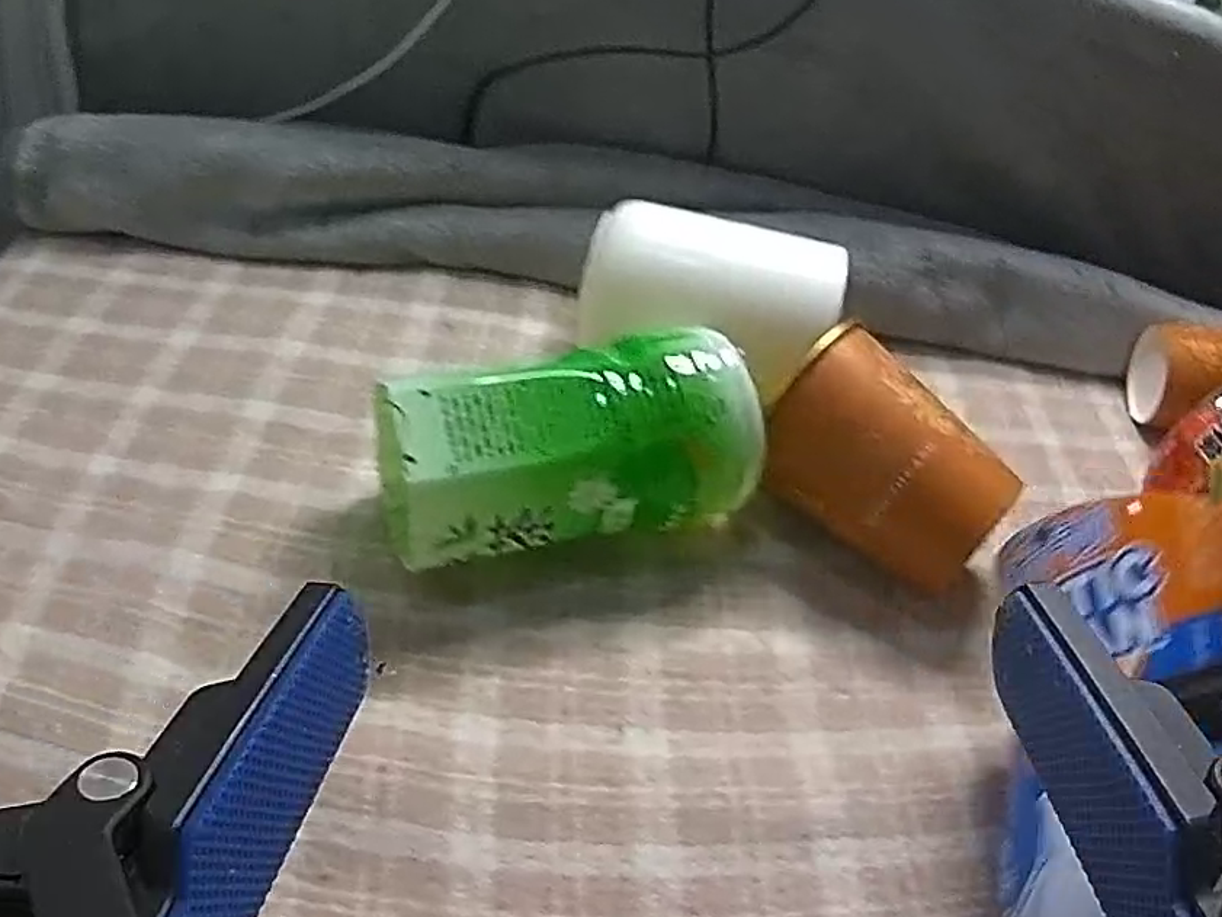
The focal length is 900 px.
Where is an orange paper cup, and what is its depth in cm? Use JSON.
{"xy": [872, 455], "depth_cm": 27.9}
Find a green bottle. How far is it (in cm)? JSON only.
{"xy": [645, 427], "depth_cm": 26.1}
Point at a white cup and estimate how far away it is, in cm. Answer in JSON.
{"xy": [663, 265], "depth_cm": 32.3}
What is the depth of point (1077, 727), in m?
0.09
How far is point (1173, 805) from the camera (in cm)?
6.7
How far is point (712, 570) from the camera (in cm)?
29.2
